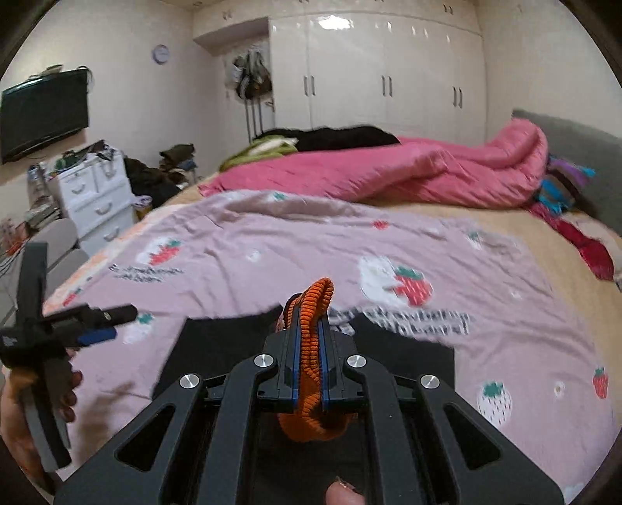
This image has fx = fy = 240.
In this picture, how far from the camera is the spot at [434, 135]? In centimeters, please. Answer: 209.5 cm
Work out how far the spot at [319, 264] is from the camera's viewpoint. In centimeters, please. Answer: 49.2 cm
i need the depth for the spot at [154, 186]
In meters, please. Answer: 1.471 m
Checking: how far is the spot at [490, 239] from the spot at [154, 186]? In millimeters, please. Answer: 1982 mm
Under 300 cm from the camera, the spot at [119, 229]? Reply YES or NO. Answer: YES
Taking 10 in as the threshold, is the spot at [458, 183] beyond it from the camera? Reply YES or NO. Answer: YES
